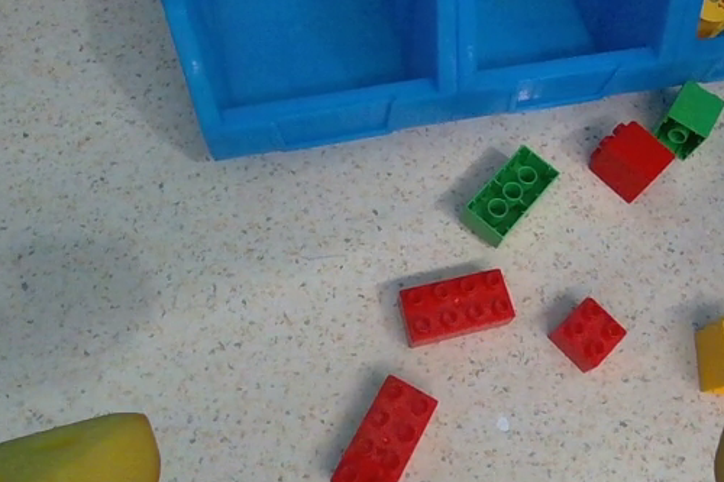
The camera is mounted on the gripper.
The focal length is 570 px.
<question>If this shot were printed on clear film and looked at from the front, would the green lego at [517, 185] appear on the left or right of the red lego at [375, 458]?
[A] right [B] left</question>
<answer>[A] right</answer>
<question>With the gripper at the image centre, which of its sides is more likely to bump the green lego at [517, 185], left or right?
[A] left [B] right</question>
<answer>[B] right</answer>
